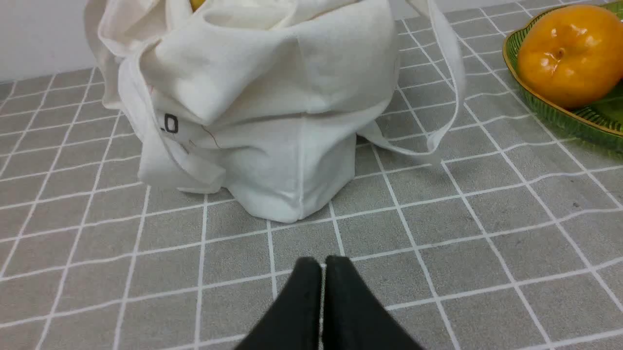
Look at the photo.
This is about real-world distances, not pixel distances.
Question: How far is point (433, 270) from point (376, 181)?
Answer: 9.0 centimetres

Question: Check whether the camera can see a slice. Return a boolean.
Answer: False

